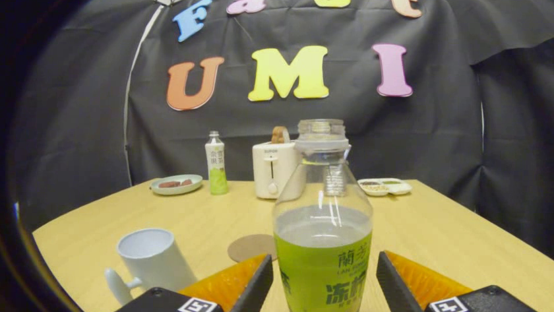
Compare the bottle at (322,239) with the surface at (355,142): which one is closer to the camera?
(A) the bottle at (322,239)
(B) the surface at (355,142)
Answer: A
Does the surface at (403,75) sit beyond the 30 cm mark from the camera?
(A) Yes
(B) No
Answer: A
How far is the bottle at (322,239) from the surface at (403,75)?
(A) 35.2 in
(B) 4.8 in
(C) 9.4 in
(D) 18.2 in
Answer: A
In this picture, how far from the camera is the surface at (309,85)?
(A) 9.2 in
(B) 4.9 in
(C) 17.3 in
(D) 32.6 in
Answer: D
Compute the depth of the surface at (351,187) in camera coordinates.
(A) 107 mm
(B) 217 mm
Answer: A
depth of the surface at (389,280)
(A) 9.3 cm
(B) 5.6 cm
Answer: A
